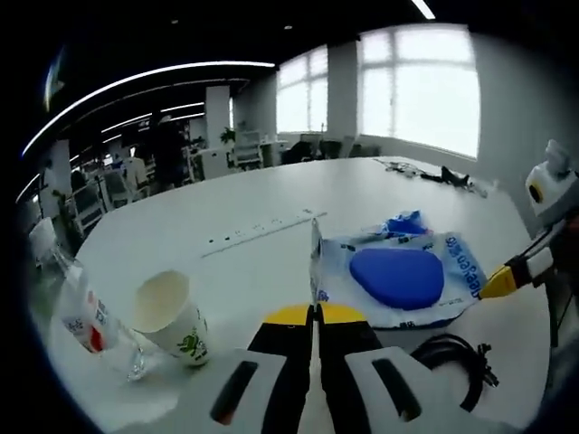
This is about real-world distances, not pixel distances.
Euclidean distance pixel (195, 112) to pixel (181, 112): 0.5 m
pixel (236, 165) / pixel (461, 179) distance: 3.0 m
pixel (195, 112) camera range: 4.5 m
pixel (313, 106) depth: 3.1 m
